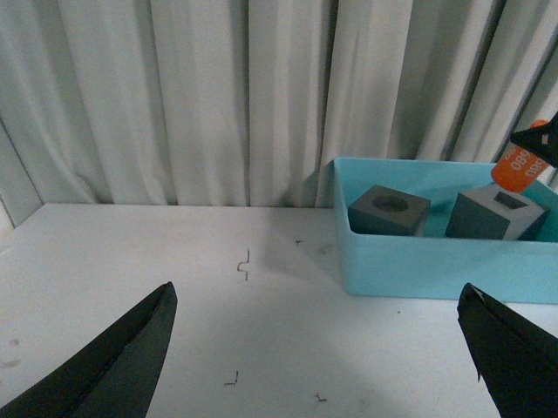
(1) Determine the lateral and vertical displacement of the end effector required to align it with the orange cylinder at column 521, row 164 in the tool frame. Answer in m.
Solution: right 0.275 metres, then down 0.081 metres
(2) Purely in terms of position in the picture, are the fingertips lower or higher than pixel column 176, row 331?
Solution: higher
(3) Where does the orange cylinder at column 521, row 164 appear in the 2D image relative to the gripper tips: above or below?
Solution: above
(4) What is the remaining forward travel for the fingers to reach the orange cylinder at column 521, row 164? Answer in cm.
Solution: 29.9 centimetres
